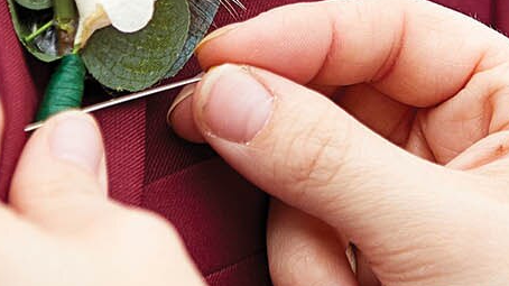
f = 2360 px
<question>Tell me the distance from the camera to the silver pin. Give it in m. A rough figure will do.</question>
<answer>0.52 m.</answer>
